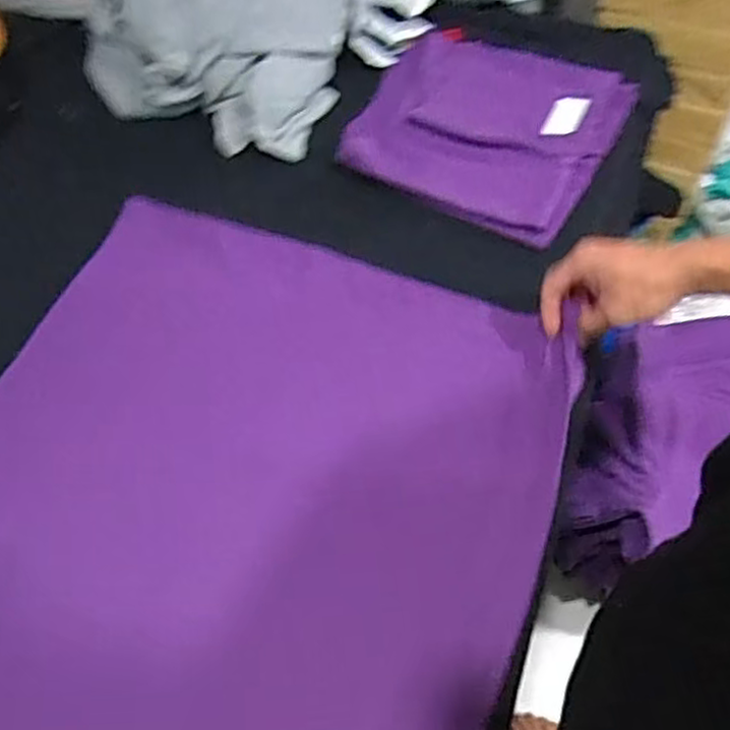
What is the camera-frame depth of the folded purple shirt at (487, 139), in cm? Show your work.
Edges: (383, 72), (599, 167)
Real span across the line of sight: about 28.4 cm
Apparent span = sqrt((599 - 383)^2 + (167 - 72)^2) = 236 px
Focal length: about 730 px
Depth = focal length * real span / apparent span = 730 * 28.4 / 236 = 87.8 cm
